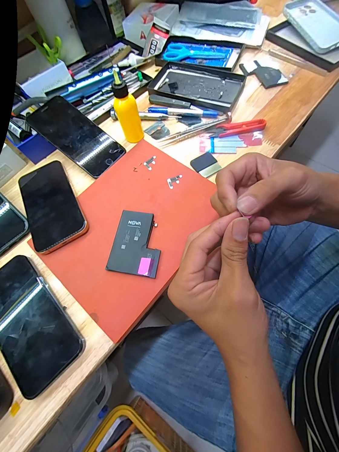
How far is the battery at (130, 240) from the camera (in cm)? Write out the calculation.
Opposite edges: (142, 212), (131, 274)
Physical size across the line of sight ≈ 8.7 cm
Size in the image = √((142 − 131)² + (274 − 212)²) = 63 px
Focal length ≈ 200 px
Distance = focal length × physical size / size in the image = 200 × 8.7 / 63 = 27.6 cm
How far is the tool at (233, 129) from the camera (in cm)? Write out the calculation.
Opposite edges: (207, 133), (266, 122)
Physical size across the line of sight ≈ 10.4 cm
Size in the image = √((266 − 207)² + (133 − 122)²) = 60 px
Distance = focal length × physical size / size in the image = 200 × 10.4 / 60 = 34.7 cm
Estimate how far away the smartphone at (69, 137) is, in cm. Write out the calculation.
Opposite edges: (41, 106), (112, 164)
Physical size across the line of sight ≈ 15.4 cm
Size in the image = √((112 − 41)² + (164 − 106)²) = 92 px
Distance = focal length × physical size / size in the image = 200 × 15.4 / 92 = 33.5 cm
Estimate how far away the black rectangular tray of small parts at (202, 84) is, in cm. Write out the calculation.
Opposite edges: (151, 81), (241, 93)
Physical size across the line of sight ≈ 18.6 cm
Size in the image = √((241 − 151)² + (93 − 81)²) = 91 px
Distance = focal length × physical size / size in the image = 200 × 18.6 / 91 = 40.9 cm
